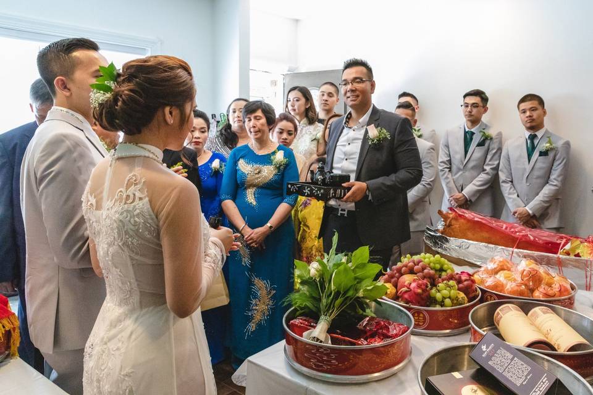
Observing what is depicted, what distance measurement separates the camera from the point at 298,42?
716 cm

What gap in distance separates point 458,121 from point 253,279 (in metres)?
3.49

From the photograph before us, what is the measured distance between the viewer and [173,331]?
1118mm

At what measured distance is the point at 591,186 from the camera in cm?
411

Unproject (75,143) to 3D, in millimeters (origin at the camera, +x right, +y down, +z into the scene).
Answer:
(-729, -178, 1401)

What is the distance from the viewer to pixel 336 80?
5.80 m

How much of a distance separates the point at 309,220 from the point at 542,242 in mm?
1517

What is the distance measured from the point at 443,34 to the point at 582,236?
2766 millimetres

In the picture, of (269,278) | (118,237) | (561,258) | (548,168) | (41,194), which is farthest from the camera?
(548,168)

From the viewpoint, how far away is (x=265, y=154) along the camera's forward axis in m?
2.92

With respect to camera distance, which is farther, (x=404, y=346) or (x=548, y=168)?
(x=548, y=168)

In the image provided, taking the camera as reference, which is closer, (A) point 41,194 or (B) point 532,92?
(A) point 41,194

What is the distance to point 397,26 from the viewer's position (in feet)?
18.6

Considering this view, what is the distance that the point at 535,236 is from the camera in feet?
6.87

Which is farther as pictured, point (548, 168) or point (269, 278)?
point (548, 168)

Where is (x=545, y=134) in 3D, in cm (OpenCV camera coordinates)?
(243, -61, 414)

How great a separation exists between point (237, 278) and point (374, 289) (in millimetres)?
1883

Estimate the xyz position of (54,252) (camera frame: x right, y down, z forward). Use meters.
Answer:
(-0.79, 0.18, 1.38)

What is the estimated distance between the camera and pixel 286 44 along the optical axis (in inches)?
277

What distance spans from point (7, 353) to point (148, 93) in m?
1.00

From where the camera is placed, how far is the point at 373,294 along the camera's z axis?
1185mm

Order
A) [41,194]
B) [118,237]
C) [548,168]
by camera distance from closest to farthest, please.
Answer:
[118,237]
[41,194]
[548,168]

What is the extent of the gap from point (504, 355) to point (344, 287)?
415mm
